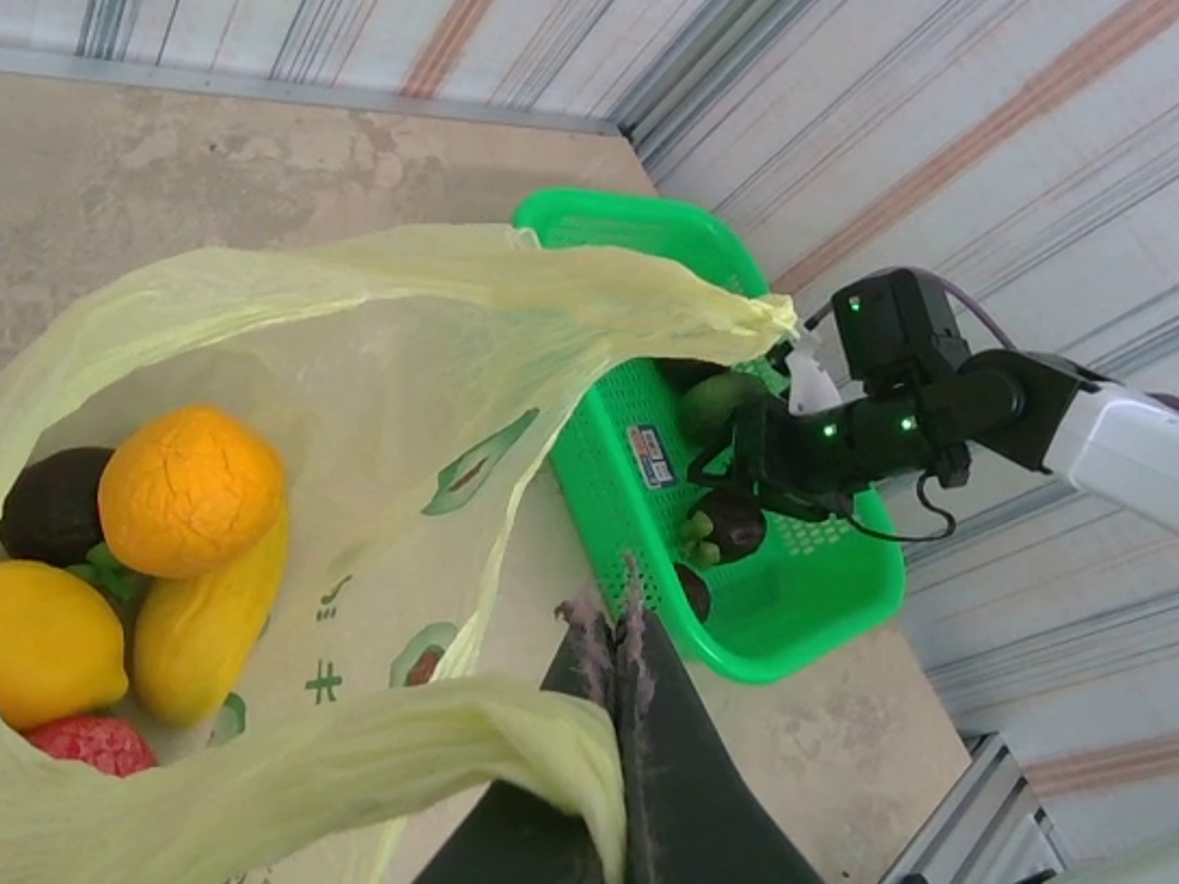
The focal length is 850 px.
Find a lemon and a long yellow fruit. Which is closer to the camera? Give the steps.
Lemon: at (42, 635), depth: about 33.0 cm
Long yellow fruit: at (202, 622), depth: about 37.4 cm
Depths: 33.0 < 37.4
Closer to the camera: lemon
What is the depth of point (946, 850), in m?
0.67
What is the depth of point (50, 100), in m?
0.52
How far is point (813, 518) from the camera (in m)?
0.61
